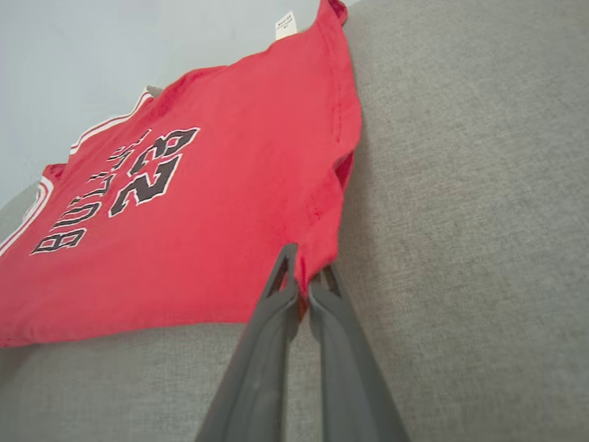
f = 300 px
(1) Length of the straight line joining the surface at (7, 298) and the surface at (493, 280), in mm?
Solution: I'd say 342 millimetres.
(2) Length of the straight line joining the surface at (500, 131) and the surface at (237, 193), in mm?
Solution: I'd say 153 millimetres.
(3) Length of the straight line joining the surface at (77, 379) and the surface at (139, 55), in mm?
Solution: I'd say 546 millimetres.
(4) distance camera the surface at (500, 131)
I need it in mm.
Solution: Around 143 millimetres.
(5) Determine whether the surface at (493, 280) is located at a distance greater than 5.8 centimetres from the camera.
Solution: yes
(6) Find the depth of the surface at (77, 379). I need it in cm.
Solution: 18.6 centimetres from the camera.
